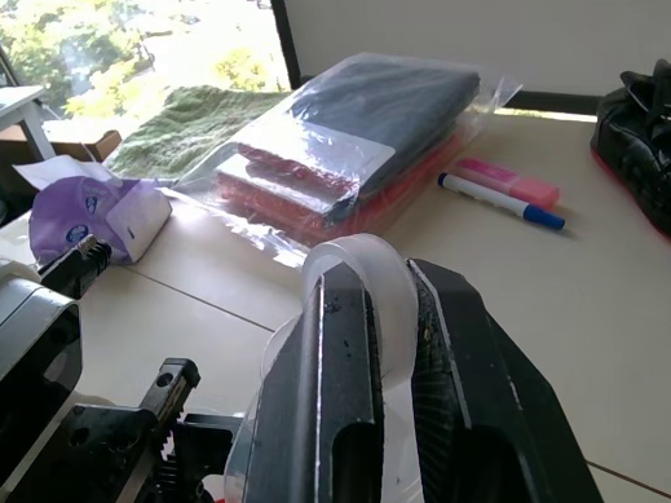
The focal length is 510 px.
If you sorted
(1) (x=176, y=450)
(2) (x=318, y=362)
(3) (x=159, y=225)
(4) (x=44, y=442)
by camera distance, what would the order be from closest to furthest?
(2) (x=318, y=362), (4) (x=44, y=442), (1) (x=176, y=450), (3) (x=159, y=225)

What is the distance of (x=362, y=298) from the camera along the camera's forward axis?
0.257 feet

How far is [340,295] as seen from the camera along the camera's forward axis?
0.259ft

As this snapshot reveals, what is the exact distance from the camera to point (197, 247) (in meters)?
0.507

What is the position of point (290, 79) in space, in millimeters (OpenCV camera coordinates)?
(-96, -362, 1079)

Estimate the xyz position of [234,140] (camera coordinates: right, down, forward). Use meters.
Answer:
(-0.105, -0.116, 0.530)

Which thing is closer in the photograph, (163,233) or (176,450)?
(176,450)

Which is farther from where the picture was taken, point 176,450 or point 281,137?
point 281,137

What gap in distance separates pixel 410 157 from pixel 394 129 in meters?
0.032

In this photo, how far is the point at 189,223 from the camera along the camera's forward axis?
1.791 feet

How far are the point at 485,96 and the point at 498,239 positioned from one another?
205mm

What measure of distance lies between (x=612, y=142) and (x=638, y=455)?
0.270m

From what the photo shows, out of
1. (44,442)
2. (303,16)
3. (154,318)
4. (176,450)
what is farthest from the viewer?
(303,16)

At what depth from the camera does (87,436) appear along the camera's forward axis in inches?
5.86

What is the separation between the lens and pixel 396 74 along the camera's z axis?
0.581 meters

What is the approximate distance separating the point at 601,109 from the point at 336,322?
0.483 m

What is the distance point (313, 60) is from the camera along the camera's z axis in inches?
39.85

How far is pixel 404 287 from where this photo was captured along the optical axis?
87mm

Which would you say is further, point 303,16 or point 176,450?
point 303,16

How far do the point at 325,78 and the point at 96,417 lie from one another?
0.515 m

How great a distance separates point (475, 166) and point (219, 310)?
0.281m

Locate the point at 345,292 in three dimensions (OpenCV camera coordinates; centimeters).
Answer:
(0.1, 0.6, 8.0)

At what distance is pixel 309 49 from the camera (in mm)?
1003
